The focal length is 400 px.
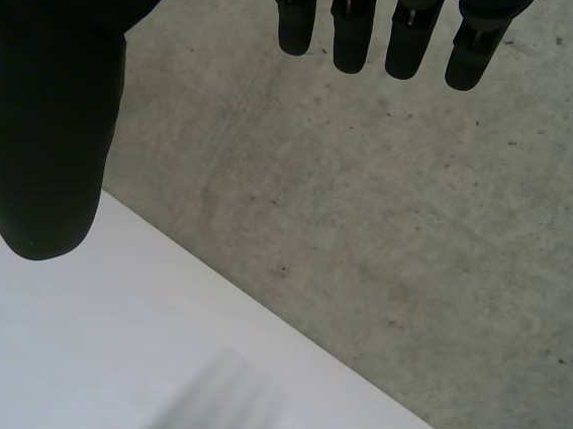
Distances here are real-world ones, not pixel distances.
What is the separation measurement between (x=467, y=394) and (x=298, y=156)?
0.476m

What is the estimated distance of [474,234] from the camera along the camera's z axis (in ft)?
2.044

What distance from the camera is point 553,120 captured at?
0.582m

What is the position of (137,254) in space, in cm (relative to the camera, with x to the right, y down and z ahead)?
(-23.6, 6.4, 62.6)

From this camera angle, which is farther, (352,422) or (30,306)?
(352,422)

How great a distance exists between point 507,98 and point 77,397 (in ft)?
2.167

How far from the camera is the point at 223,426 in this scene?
0.409 meters

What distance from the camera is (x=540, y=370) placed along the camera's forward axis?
61.8cm

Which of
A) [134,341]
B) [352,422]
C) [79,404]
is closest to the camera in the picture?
[79,404]

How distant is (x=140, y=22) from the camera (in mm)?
725

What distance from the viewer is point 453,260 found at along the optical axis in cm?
63.4

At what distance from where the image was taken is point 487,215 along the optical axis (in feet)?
2.019

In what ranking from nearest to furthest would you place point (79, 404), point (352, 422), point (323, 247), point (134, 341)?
point (79, 404) → point (134, 341) → point (352, 422) → point (323, 247)

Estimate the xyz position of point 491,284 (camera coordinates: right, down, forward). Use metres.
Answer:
(0.319, 0.108, 0.624)

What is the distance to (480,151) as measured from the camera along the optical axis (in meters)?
0.609

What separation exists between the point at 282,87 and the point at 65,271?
0.435 meters

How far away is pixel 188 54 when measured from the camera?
709 millimetres

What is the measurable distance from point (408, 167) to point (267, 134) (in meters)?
0.241

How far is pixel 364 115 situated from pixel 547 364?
47.9cm

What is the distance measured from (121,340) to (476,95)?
592 millimetres

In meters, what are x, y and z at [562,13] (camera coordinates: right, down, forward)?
(0.391, -0.286, 0.567)
